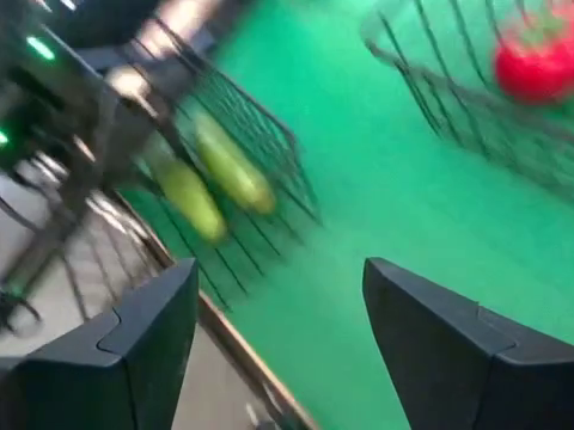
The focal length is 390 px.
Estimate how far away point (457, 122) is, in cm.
34.7
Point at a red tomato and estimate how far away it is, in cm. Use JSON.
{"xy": [555, 47], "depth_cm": 26.6}
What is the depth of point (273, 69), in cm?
49.9
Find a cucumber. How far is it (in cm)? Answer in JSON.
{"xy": [230, 167], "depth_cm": 42.2}
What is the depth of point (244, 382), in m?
0.369
